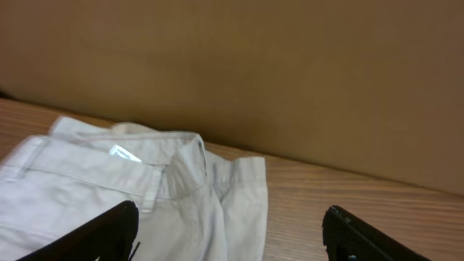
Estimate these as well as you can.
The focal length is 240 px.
how far sideways is the cloth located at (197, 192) from the tool tip
A: right 1.5 in
B: left 1.5 in
=> B
How far is it, along the gripper's heading, from the fingertips to the cloth?
A: 4.9 in
B: 2.8 in
C: 1.6 in
=> A
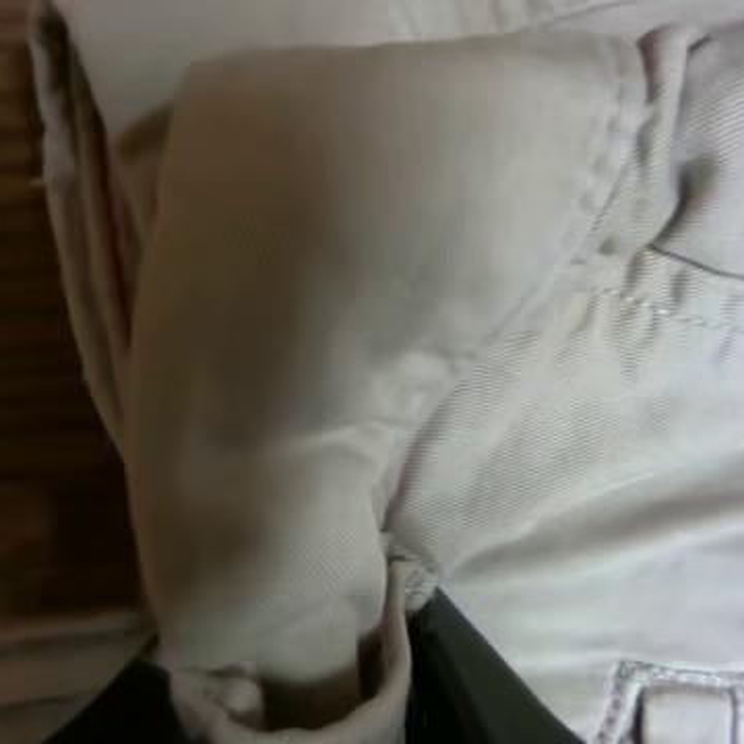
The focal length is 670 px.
how far sideways is the cloth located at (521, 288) from the tool tip
A: right 1.1 in
B: left 1.1 in
=> A
How far is it, along the gripper's heading, from the fingertips to the cloth?
A: 0.2 in
B: 0.9 in
C: 0.4 in
=> B
